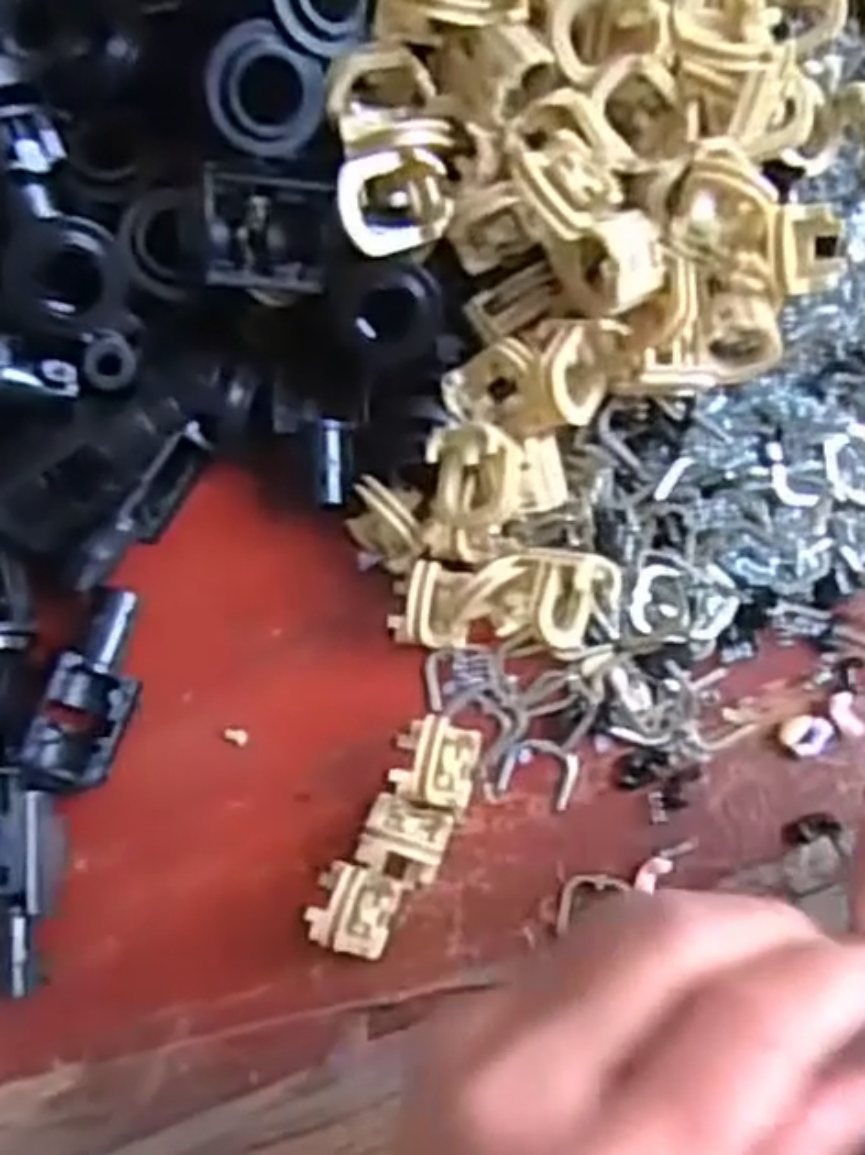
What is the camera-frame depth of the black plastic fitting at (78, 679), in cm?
31.4
